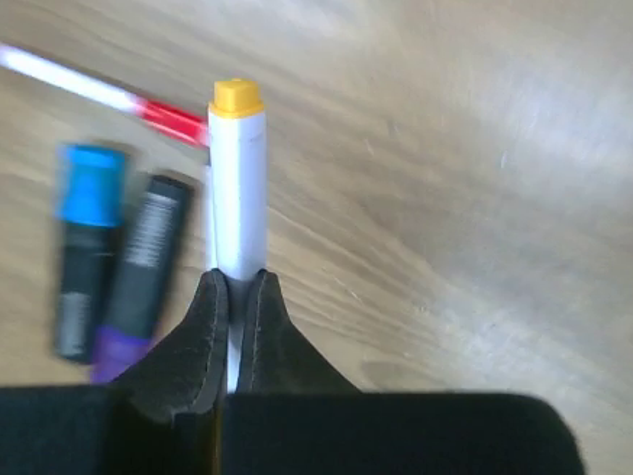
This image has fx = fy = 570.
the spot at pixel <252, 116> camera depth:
11.9 centimeters
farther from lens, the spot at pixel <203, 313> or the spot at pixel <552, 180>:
The spot at pixel <552, 180>
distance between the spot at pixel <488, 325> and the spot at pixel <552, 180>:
6.6 centimeters
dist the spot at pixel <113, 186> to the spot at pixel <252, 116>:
14.4 centimeters
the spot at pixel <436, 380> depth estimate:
26.0 centimeters
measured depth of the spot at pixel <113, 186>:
24.1 centimeters
